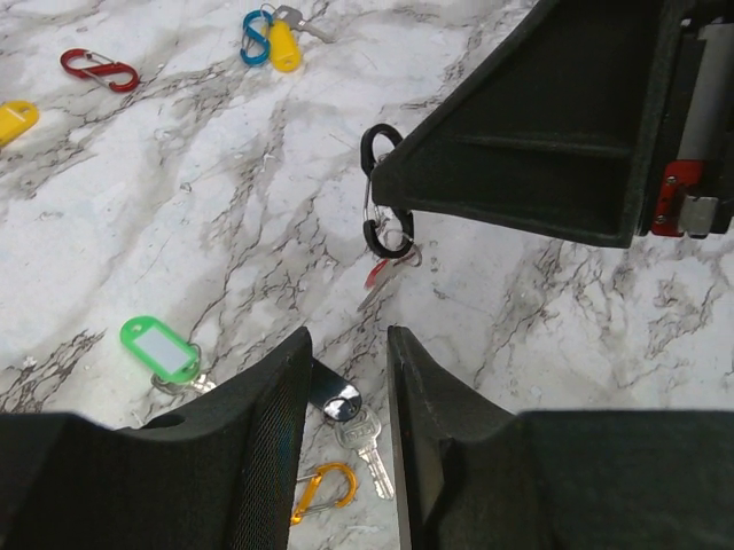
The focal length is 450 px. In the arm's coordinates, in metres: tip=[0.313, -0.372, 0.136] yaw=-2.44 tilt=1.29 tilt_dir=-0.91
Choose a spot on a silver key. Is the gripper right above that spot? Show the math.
Silver key: pixel (358, 434)
Going straight down, the gripper lands at: (324, 395)
Error right in the image ≈ 0.020 m
Error up in the image ≈ -0.021 m
Image right, in the arm's axes = (cos(yaw), sin(yaw)) = (cos(-2.44), sin(-2.44)) = (-0.764, -0.645)
Image up, in the arm's axes = (-sin(yaw), cos(yaw)) = (0.645, -0.764)
Move = error right * image right + error up * image up = 0.020 * (-0.764, -0.645) + (-0.021) * (0.645, -0.764) = (-0.029, 0.003) m
New position = tip + move = (0.313, -0.372) + (-0.029, 0.003) = (0.284, -0.369) m
Distance to move = sqrt((-0.029)^2 + 0.003^2) = 0.029 m
Lined up (within 0.02 m)? 0.029 >= 0.02, so no
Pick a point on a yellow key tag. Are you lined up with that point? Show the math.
Yellow key tag: pixel (18, 115)
Going straight down, the gripper lands at: (324, 395)
Error right in the image ≈ -0.202 m
Error up in the image ≈ 0.170 m
Image right, in the arm's axes = (cos(yaw), sin(yaw)) = (cos(-2.44), sin(-2.44)) = (-0.764, -0.645)
Image up, in the arm's axes = (-sin(yaw), cos(yaw)) = (0.645, -0.764)
Move = error right * image right + error up * image up = -0.202 * (-0.764, -0.645) + 0.170 * (0.645, -0.764) = (0.264, 0.000) m
New position = tip + move = (0.313, -0.372) + (0.264, 0.000) = (0.577, -0.372) m
Distance to move = sqrt(0.264^2 + 0.000^2) = 0.264 m
Lined up (within 0.02 m)? 0.264 >= 0.02, so no
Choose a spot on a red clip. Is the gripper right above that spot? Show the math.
Red clip: pixel (100, 69)
Going straight down, the gripper lands at: (324, 395)
Error right in the image ≈ -0.163 m
Error up in the image ≈ 0.213 m
Image right, in the arm's axes = (cos(yaw), sin(yaw)) = (cos(-2.44), sin(-2.44)) = (-0.764, -0.645)
Image up, in the arm's axes = (-sin(yaw), cos(yaw)) = (0.645, -0.764)
Move = error right * image right + error up * image up = -0.163 * (-0.764, -0.645) + 0.213 * (0.645, -0.764) = (0.262, -0.058) m
New position = tip + move = (0.313, -0.372) + (0.262, -0.058) = (0.575, -0.430) m
Distance to move = sqrt(0.262^2 + (-0.058)^2) = 0.268 m
Lined up (within 0.02 m)? 0.268 >= 0.02, so no
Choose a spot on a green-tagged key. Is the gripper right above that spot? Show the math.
Green-tagged key: pixel (169, 355)
Going straight down, the gripper lands at: (324, 395)
Error right in the image ≈ -0.085 m
Error up in the image ≈ 0.018 m
Image right, in the arm's axes = (cos(yaw), sin(yaw)) = (cos(-2.44), sin(-2.44)) = (-0.764, -0.645)
Image up, in the arm's axes = (-sin(yaw), cos(yaw)) = (0.645, -0.764)
Move = error right * image right + error up * image up = -0.085 * (-0.764, -0.645) + 0.018 * (0.645, -0.764) = (0.077, 0.041) m
New position = tip + move = (0.313, -0.372) + (0.077, 0.041) = (0.390, -0.331) m
Distance to move = sqrt(0.077^2 + 0.041^2) = 0.087 m
Lined up (within 0.02 m)? 0.087 >= 0.02, so no
